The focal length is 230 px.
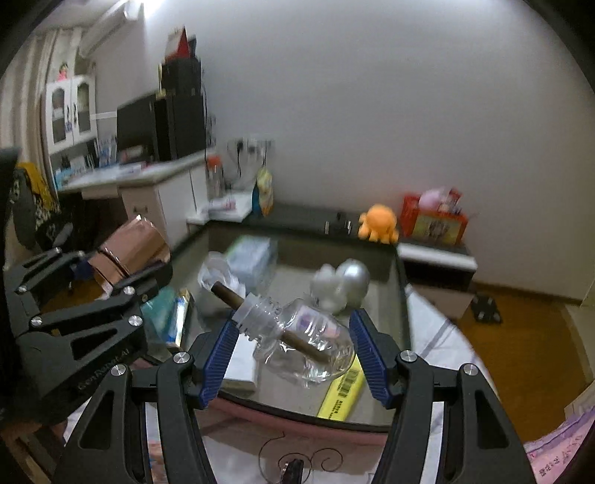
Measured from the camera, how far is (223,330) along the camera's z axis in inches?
3.67

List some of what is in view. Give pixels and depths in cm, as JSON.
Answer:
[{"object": "bottle", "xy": [305, 346], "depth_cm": 9.6}]

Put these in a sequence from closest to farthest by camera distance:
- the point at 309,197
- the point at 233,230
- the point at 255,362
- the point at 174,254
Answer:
1. the point at 255,362
2. the point at 174,254
3. the point at 233,230
4. the point at 309,197

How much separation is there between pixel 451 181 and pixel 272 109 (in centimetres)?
102.7

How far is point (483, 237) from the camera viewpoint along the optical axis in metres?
1.06

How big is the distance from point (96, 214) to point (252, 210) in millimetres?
1438

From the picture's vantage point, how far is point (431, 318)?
9.28 inches

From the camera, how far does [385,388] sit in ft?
0.21

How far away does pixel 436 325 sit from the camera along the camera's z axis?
0.23 meters

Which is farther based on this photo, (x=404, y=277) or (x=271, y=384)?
(x=404, y=277)

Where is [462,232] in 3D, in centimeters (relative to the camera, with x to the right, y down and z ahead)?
(83.6, -11.4, 90.0)

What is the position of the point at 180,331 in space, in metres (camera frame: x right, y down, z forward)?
(-0.113, 0.076, 0.201)

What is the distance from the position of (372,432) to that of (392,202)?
120.9 centimetres

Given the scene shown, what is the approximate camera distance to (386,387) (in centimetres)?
6.4

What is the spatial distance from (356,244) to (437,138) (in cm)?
105.2

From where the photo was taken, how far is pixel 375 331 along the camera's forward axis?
0.09m

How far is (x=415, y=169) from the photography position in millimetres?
1008

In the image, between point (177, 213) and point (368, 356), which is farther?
point (177, 213)
